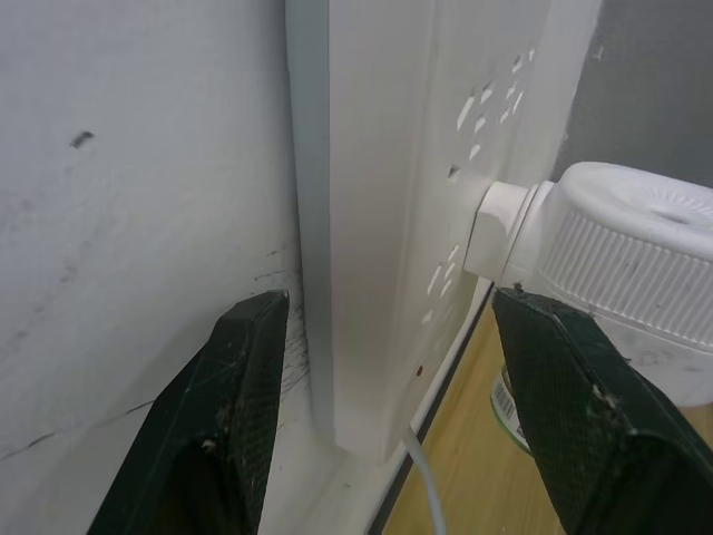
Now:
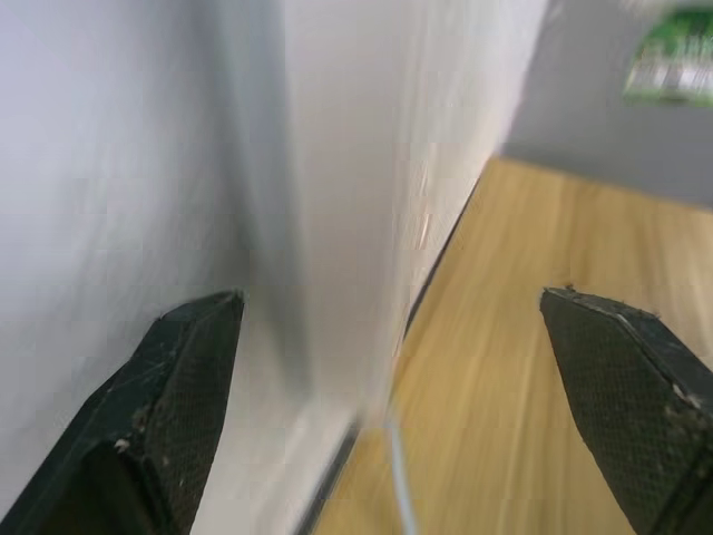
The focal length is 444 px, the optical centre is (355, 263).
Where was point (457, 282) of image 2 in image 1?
hidden
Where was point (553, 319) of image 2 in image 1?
on the gripper
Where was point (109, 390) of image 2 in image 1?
on the gripper
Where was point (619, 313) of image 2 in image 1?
on the gripper
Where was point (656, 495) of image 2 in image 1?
on the gripper
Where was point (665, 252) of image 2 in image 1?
out of view
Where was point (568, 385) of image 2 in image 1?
on the gripper
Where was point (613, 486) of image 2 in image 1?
on the gripper
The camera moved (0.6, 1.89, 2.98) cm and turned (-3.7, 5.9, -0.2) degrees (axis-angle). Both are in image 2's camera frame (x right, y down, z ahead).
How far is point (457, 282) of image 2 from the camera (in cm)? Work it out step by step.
Same point in image 1: hidden, so can't triangulate
Depth by eye ~ 40.7 cm
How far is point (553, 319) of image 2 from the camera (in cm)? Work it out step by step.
Same point in image 1: it moves with the camera, so can't triangulate
Depth by eye ~ 9.8 cm
